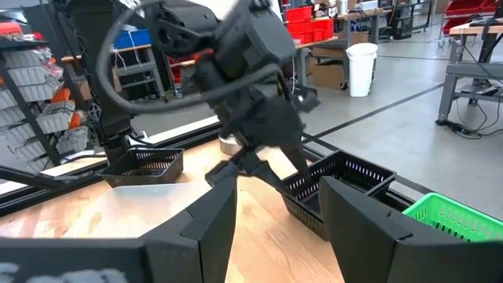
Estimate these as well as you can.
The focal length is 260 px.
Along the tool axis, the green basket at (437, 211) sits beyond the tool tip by 0.184 meters.
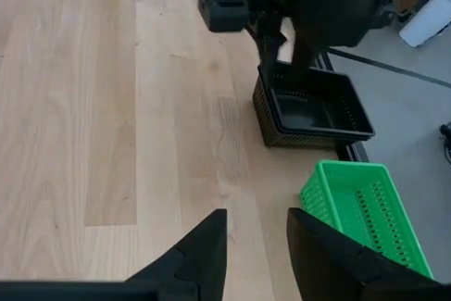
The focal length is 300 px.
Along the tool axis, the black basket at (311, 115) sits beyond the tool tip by 0.370 meters.
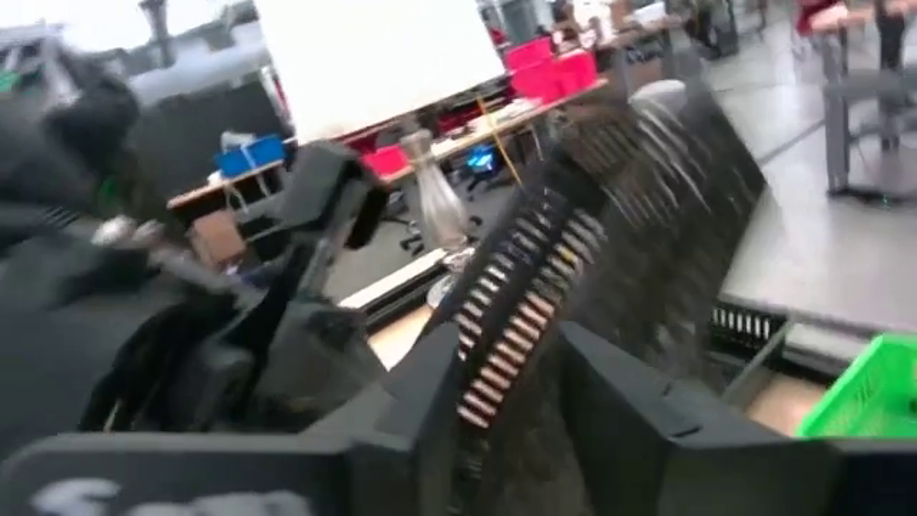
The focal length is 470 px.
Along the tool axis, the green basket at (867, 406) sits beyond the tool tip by 0.145 meters.
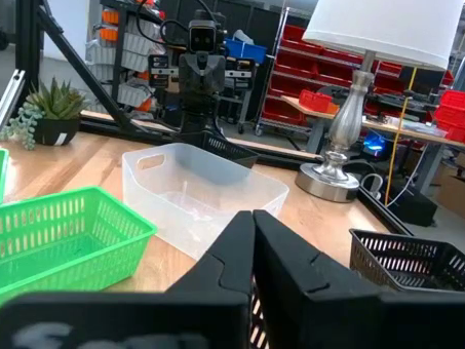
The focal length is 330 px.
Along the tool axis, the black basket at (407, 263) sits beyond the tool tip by 0.275 meters.
